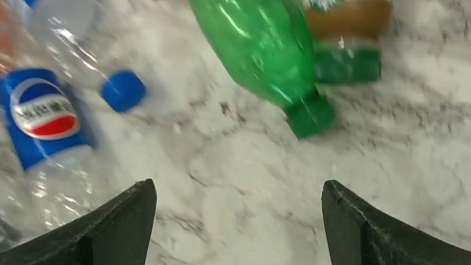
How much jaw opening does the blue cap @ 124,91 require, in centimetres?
3.0 cm.
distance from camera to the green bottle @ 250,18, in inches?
8.7 in.
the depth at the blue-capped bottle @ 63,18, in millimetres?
285 mm.
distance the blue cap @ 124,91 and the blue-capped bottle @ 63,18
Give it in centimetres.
7.7 cm.
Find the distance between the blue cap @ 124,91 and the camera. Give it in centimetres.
27.4 cm.
